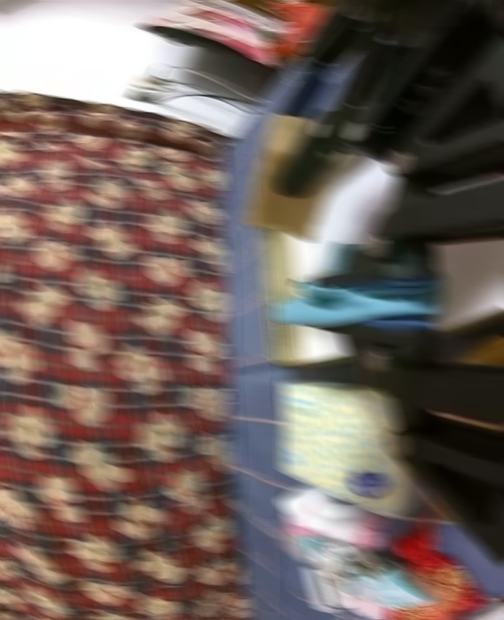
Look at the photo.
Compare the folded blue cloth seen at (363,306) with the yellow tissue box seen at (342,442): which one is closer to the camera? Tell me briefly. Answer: That would be the folded blue cloth.
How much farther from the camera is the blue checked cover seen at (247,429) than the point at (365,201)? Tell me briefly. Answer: 15.3 cm, approximately.
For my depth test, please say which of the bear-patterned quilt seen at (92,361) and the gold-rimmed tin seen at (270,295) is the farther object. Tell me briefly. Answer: Probably the bear-patterned quilt.
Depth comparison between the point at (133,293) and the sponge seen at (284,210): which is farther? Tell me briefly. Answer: The point at (133,293) is more distant.
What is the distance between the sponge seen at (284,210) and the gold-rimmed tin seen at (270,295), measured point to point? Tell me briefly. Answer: It comes to 14.5 cm.
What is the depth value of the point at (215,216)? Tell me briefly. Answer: Roughly 57.6 cm from the viewpoint.
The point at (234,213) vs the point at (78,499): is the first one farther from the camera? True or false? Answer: True.
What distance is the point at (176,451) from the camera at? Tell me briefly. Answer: The camera is 37.5 cm from the point at (176,451).
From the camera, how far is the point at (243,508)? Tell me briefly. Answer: That's 36.8 cm.
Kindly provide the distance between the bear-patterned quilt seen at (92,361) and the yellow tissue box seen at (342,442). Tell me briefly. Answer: Best guess: 35.6 cm.
